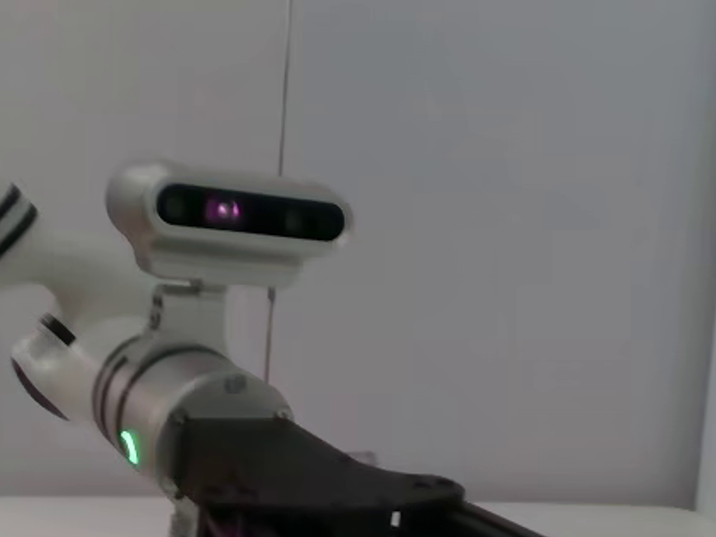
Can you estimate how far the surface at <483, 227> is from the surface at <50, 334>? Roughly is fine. About 408 millimeters
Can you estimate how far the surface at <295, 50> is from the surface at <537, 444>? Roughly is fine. About 351 millimeters
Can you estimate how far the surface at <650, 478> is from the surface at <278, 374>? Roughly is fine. About 309 millimeters
